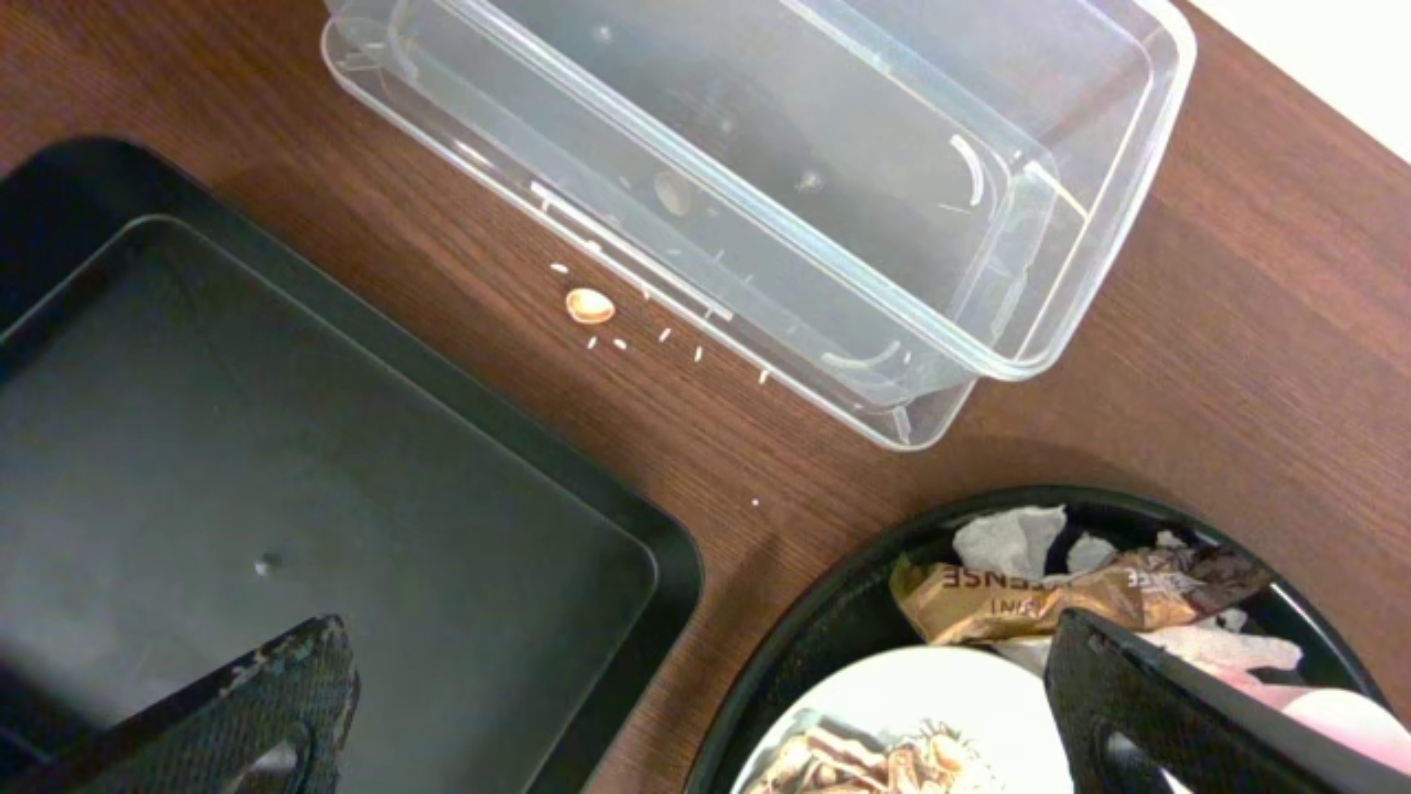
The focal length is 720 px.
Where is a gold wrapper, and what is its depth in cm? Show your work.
Location: (1158, 587)
Edges: (898, 602), (1262, 588)
Span in the image = √((1262 − 898)² + (602 − 588)²) = 364 px
Real span ≈ 15.4 cm
Depth = focal length × real span ÷ span in the image = 720 × 15.4 ÷ 364 = 30.5 cm
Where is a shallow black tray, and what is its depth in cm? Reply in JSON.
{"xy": [845, 625], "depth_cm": 30.0}
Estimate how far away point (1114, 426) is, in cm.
35.8
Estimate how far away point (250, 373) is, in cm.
27.2
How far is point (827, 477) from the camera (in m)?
0.318
